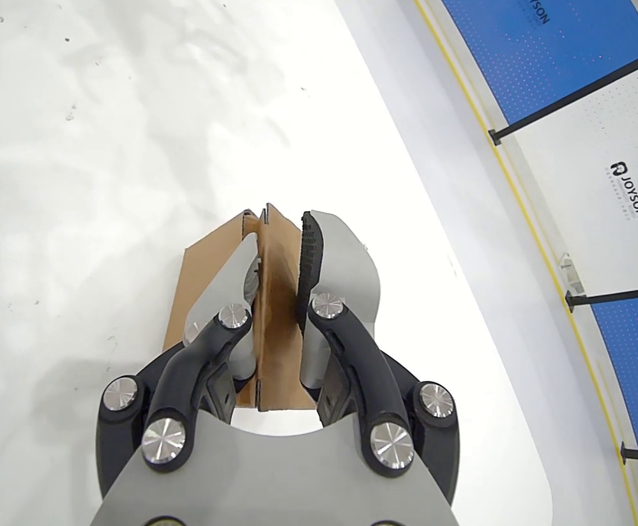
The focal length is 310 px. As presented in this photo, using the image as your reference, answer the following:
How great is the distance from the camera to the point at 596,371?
252.8 cm

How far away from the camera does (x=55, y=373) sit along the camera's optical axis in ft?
0.491

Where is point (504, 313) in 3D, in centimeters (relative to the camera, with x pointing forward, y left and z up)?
(183.2, -103.5, -30.2)

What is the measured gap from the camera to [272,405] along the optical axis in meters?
0.112

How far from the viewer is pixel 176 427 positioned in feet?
0.188

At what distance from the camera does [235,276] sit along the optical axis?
0.335ft

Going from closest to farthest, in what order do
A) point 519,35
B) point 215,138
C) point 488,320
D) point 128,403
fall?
point 128,403 → point 215,138 → point 488,320 → point 519,35

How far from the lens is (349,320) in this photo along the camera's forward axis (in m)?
0.085

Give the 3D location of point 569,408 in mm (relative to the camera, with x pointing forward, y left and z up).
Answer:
(2110, -1636, -958)

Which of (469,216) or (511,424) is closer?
(511,424)

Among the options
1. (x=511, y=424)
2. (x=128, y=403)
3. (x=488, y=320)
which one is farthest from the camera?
(x=488, y=320)

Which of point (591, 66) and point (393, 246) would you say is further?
point (591, 66)

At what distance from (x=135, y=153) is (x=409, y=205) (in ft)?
0.947

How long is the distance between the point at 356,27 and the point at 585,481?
10.428 feet

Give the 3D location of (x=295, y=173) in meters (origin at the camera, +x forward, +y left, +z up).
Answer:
(0.274, 0.027, 0.078)

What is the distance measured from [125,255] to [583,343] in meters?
3.236

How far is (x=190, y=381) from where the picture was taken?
6.7 cm

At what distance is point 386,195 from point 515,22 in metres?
2.611

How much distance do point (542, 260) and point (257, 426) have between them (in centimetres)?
268.7

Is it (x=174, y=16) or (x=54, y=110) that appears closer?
(x=54, y=110)

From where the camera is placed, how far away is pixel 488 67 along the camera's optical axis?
7.249 ft

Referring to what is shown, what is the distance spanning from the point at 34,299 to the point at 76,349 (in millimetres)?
35

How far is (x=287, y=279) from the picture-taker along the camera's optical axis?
0.129 m
